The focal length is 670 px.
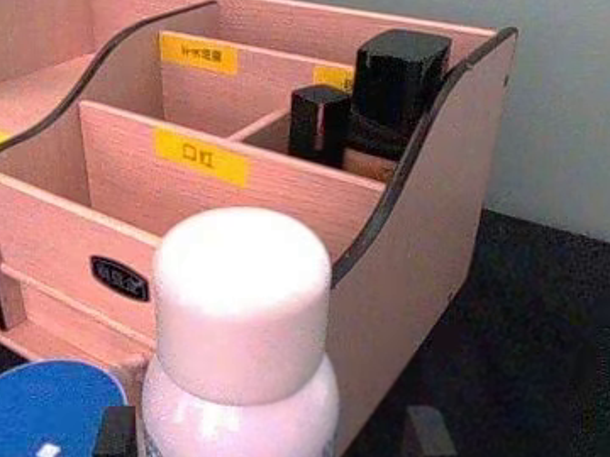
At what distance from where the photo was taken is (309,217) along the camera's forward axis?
264mm

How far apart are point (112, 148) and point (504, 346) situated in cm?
21.0

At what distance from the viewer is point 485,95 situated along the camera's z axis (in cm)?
29.7

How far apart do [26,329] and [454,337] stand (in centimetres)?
21.0

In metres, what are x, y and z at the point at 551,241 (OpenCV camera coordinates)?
(0.147, 0.007, 0.415)

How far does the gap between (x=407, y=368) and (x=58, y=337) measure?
6.52 inches

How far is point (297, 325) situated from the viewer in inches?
4.87

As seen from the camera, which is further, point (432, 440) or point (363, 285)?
point (363, 285)

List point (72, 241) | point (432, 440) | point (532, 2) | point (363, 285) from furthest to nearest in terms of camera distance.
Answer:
point (532, 2) → point (72, 241) → point (363, 285) → point (432, 440)

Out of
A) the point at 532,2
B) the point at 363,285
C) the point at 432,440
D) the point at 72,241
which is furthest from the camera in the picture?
the point at 532,2

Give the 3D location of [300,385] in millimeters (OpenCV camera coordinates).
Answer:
(-1, 31, 133)

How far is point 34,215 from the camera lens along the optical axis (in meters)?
0.265

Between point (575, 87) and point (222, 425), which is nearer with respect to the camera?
point (222, 425)

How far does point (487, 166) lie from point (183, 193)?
0.151 metres

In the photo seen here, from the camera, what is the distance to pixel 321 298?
12.7cm

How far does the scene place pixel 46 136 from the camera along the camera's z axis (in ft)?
0.974

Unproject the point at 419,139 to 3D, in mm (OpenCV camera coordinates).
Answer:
(40, -32, 241)

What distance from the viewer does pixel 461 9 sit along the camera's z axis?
1.362 ft

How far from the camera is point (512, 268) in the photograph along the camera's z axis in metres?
0.389

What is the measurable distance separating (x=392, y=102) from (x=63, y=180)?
163 millimetres

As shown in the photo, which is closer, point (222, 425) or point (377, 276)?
point (222, 425)

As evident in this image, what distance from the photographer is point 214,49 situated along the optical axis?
1.082ft

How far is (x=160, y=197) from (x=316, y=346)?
0.190 m
